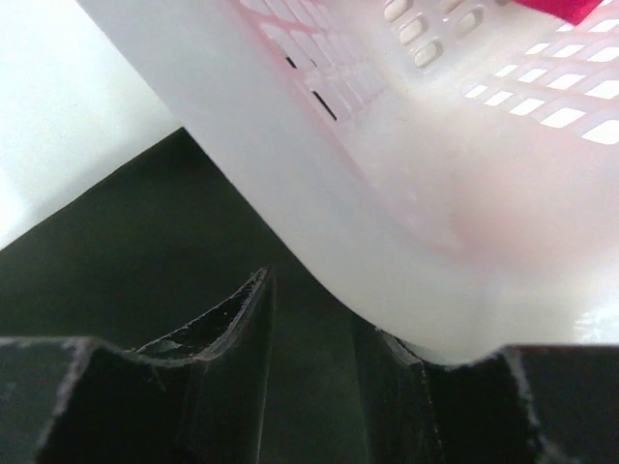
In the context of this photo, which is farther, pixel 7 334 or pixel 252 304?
pixel 7 334

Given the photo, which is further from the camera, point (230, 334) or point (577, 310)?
point (230, 334)

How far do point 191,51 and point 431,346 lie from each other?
6.1cm

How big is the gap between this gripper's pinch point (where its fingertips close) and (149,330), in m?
0.092

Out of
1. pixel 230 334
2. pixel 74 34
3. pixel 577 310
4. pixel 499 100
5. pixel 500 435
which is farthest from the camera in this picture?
pixel 74 34

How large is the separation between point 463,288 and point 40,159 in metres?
0.187

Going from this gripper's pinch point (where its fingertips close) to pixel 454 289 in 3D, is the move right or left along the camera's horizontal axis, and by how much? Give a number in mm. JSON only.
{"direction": "right", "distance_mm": 24}

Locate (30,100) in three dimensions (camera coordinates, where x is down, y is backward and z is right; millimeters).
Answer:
(-56, -154, -117)

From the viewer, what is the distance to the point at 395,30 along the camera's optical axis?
5.44 inches

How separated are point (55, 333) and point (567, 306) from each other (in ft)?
0.709

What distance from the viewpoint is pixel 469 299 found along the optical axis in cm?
6.2

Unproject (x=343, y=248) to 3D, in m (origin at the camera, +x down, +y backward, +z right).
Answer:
(0.002, -0.062, 0.005)

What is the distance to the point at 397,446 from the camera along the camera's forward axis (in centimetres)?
7.2

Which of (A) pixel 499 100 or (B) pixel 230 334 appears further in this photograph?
(A) pixel 499 100

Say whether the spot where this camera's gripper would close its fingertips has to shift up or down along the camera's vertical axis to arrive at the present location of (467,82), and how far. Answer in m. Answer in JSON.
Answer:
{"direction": "up", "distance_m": 0.070}

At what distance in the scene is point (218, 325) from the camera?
3.51 inches

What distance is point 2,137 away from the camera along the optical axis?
16.1cm

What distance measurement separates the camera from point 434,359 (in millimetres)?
66

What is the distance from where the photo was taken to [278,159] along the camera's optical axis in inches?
2.24

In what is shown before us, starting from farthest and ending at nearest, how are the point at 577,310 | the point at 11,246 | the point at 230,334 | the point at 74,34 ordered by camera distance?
the point at 11,246, the point at 74,34, the point at 230,334, the point at 577,310

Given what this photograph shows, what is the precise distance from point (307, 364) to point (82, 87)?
0.158 m

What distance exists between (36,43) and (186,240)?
9.7 centimetres

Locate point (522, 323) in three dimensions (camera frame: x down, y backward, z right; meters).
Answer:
(0.015, -0.062, 0.034)

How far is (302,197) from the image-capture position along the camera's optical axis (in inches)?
2.31

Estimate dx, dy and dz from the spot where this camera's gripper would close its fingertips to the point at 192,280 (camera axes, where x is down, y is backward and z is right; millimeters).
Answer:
(6, -34, -58)

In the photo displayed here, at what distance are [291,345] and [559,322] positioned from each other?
138 millimetres

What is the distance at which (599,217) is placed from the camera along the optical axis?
0.068 meters
